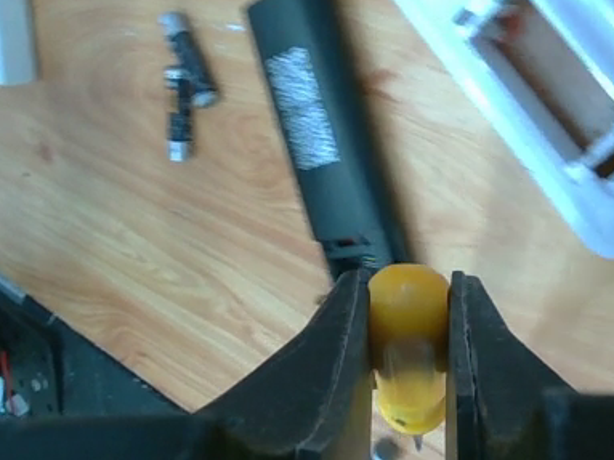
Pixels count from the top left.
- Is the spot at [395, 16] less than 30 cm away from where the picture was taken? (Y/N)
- Y
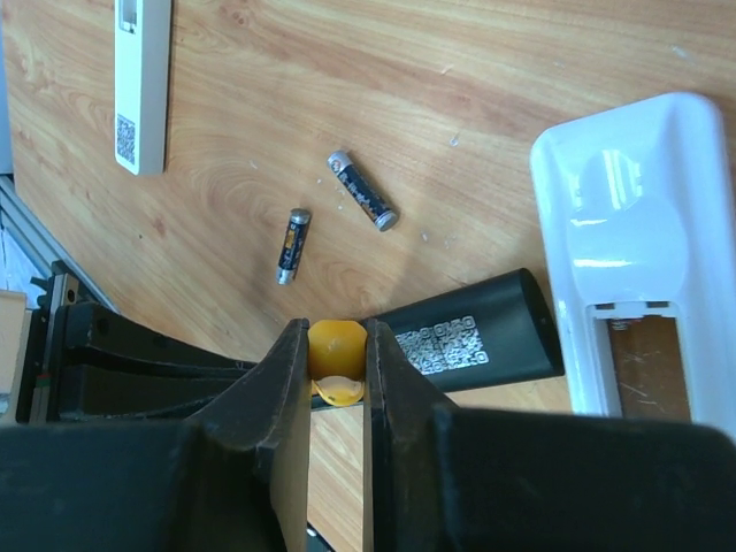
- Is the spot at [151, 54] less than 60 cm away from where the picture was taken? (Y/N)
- Y
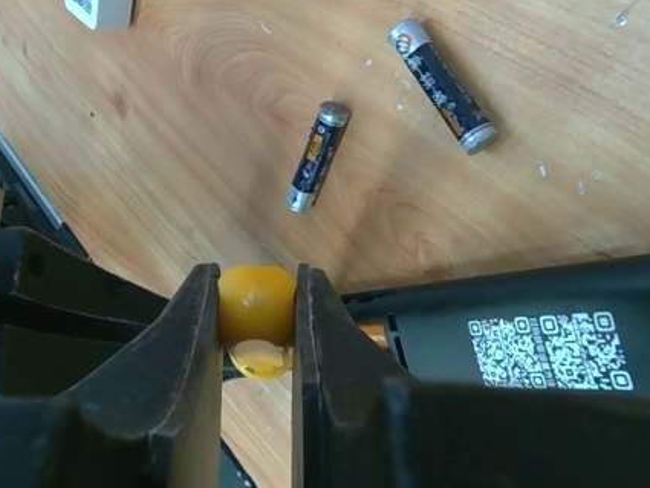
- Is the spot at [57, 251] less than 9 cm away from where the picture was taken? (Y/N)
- N
